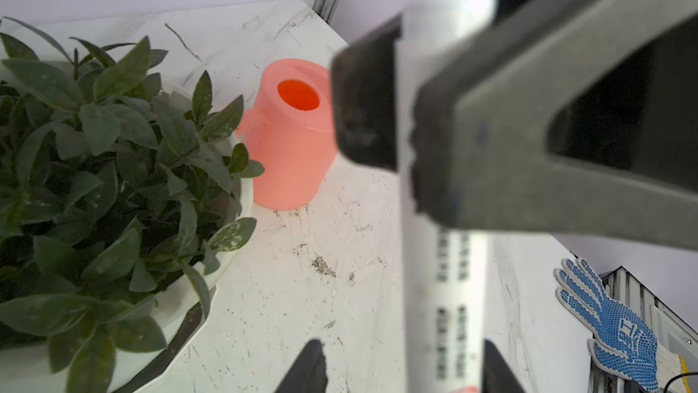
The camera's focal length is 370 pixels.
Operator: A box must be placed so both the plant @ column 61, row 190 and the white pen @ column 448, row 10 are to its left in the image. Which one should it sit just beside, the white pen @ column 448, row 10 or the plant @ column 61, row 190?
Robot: The white pen.
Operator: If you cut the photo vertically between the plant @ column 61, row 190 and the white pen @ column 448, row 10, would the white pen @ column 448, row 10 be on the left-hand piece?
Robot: No.
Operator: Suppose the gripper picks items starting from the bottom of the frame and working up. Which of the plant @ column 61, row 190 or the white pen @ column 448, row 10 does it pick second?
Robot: The white pen.
